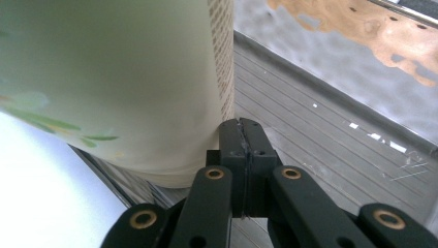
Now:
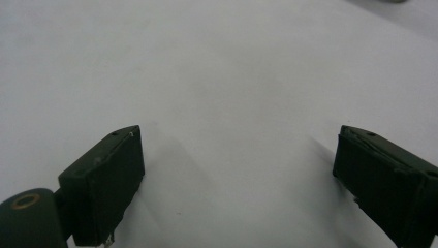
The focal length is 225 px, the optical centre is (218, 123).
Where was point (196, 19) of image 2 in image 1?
out of view
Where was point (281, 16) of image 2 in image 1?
out of view
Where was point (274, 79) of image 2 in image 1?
out of view
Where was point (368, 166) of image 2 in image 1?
on the gripper
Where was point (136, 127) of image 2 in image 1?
on the gripper
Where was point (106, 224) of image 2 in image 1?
on the gripper
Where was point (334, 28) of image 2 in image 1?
out of view
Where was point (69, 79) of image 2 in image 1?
out of view
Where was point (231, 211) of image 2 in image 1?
out of view
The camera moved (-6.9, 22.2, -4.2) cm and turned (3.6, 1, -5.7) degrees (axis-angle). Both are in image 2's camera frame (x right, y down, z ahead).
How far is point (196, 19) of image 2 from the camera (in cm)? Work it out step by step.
Match in image 1: out of view, so can't triangulate
Depth by eye ≈ 14.6 cm
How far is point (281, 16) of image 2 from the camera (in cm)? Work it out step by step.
Match in image 1: out of view, so can't triangulate
Depth by eye ≈ 14.6 cm
